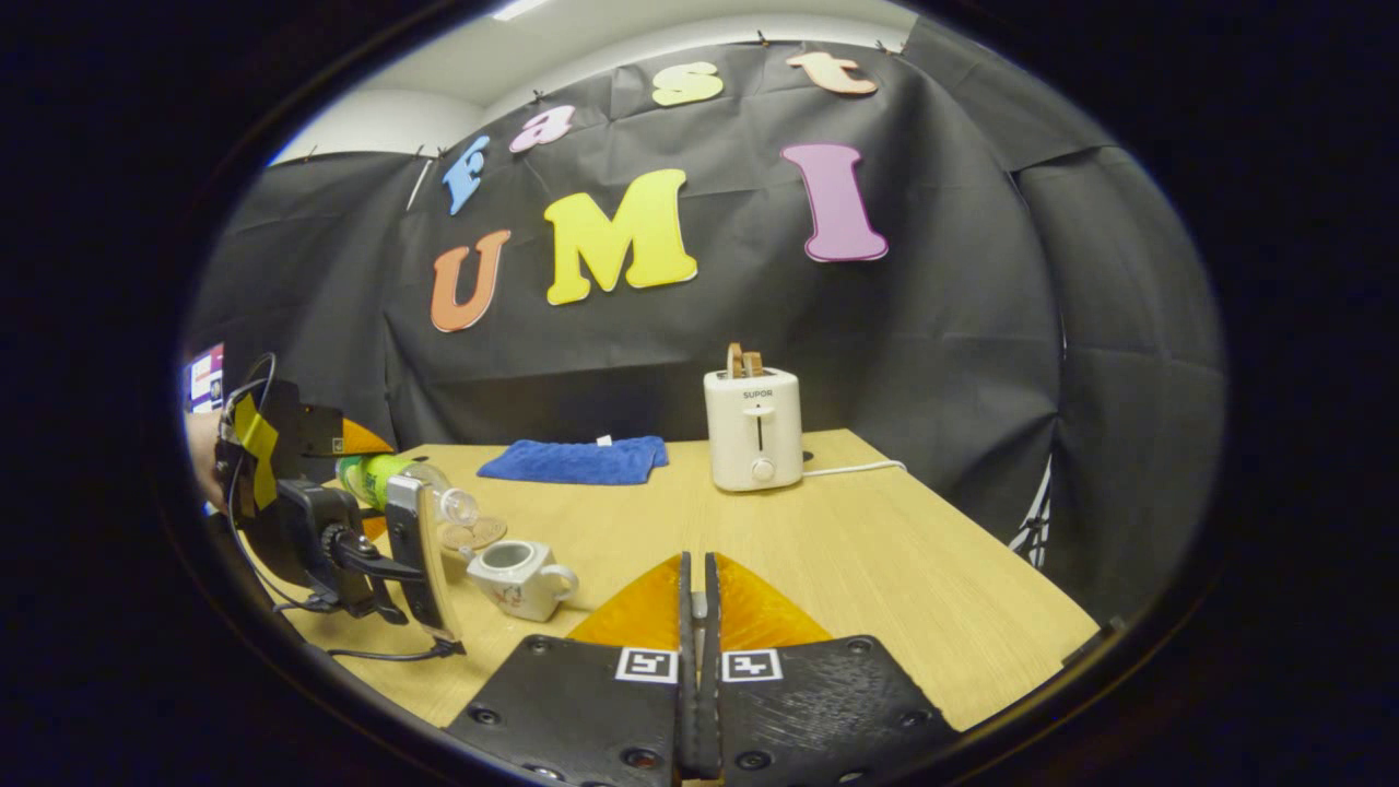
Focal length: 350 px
In the picture, is moving to the round coaster seen at x=478, y=533 from the centre a move away from or towards the left edge?
towards

For a grab at the centre of this view, which way would the grab be too far relative to the round coaster seen at x=478, y=533, left or right?
right

